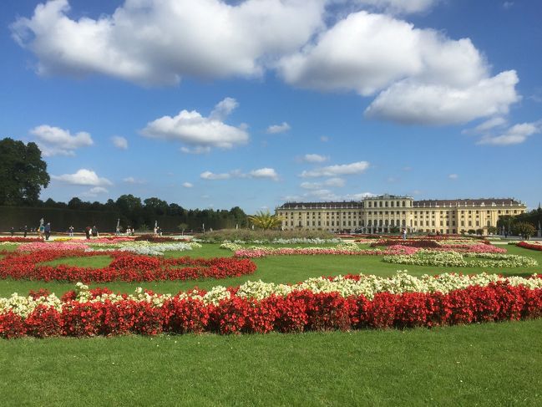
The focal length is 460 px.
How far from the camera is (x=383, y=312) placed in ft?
18.8

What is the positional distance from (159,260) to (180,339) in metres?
7.04

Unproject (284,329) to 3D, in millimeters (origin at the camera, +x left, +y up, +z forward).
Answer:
(-165, -1558, 5667)

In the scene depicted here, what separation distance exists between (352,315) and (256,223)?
30273 millimetres

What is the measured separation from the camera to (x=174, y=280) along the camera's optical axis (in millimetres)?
10127

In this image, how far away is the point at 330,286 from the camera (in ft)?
22.8

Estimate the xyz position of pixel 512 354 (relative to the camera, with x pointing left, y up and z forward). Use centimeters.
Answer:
(-247, -155, 470)

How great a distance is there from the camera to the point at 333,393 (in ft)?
12.2

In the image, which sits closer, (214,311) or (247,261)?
(214,311)

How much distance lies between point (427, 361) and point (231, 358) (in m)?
1.92

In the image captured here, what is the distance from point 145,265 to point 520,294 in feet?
25.6

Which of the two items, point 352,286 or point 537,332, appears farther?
point 352,286

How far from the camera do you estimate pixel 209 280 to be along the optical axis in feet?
33.7

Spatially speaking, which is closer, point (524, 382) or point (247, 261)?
point (524, 382)

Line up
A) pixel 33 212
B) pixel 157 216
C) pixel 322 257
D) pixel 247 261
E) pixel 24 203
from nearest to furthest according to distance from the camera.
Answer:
pixel 247 261 → pixel 322 257 → pixel 33 212 → pixel 24 203 → pixel 157 216

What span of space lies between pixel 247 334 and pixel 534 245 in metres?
23.2

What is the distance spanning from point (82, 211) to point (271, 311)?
145 feet

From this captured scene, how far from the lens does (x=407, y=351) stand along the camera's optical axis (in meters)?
4.80

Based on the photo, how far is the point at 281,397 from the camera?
11.9ft

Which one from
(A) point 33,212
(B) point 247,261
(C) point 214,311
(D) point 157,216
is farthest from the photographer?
(D) point 157,216

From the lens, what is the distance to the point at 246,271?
11149 mm

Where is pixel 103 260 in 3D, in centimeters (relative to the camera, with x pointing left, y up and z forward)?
(474, -161, 1296)

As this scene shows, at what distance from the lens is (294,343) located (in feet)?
16.8
